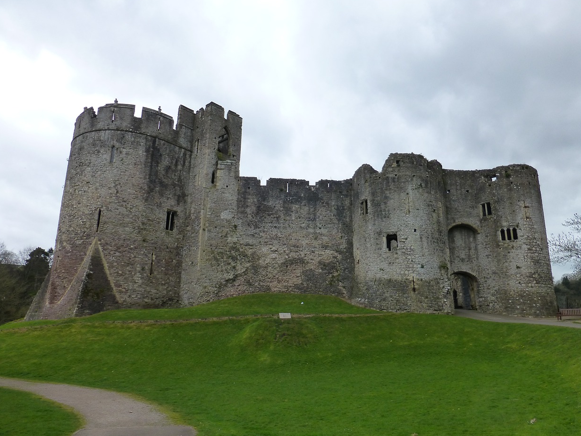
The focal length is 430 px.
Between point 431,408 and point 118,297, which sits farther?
point 118,297

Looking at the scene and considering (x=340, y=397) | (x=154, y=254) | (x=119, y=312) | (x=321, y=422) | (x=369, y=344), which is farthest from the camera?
(x=154, y=254)

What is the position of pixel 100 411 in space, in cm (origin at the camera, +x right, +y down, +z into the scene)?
(-619, 630, 1393)

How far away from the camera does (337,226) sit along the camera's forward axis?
36397 mm

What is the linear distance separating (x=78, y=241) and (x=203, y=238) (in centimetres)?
909

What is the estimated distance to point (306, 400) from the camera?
592 inches

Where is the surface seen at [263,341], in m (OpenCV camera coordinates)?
(-1.43, 6.56, 22.78)

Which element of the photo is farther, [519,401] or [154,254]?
[154,254]

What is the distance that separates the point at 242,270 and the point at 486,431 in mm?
24861

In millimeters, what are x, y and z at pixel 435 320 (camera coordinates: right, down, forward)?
(8993, 6330, 26563)

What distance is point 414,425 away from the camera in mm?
11817

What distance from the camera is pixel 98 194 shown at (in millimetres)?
32377

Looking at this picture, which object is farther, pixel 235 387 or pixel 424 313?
pixel 424 313

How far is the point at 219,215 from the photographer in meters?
34.9

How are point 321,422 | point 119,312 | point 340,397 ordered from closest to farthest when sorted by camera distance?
point 321,422
point 340,397
point 119,312

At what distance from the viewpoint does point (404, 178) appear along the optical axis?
3238 centimetres

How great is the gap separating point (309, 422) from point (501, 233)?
1026 inches

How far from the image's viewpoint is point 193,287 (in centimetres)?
3339

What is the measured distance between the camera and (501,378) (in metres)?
16.4

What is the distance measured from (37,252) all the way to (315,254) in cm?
4477

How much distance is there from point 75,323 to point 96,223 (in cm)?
879

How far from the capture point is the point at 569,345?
736 inches

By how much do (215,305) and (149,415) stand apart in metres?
17.5
